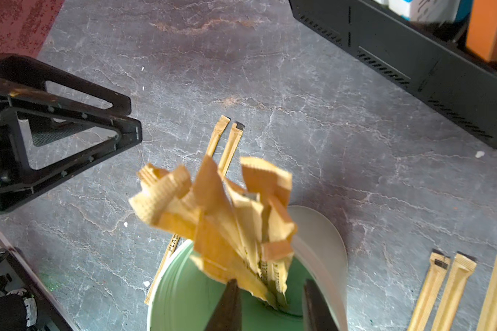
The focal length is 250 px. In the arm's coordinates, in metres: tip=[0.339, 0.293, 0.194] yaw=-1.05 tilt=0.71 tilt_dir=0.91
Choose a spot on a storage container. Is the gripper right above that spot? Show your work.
Storage container: at (192, 322)
Going straight down, the gripper lands at: (325, 239)
Offset right in the picture: about -0.078 m
Offset up in the picture: about -0.041 m
Picture right, in the arm's axes = (cos(yaw), sin(yaw)) = (cos(-1.05), sin(-1.05)) = (0.498, -0.867)
Picture up, in the arm's axes = (-sin(yaw), cos(yaw)) = (0.867, 0.498)
Move = offset right * picture right + offset up * picture up = -0.078 * (0.498, -0.867) + (-0.041) * (0.867, 0.498) = (-0.074, 0.047) m
Goal = tip + move = (0.339, 0.293) + (-0.074, 0.047) = (0.265, 0.340) m
Length of the move = sqrt((-0.074)^2 + 0.047^2) = 0.088 m
Lined up (within 0.02 m)? 0.088 >= 0.02, so no
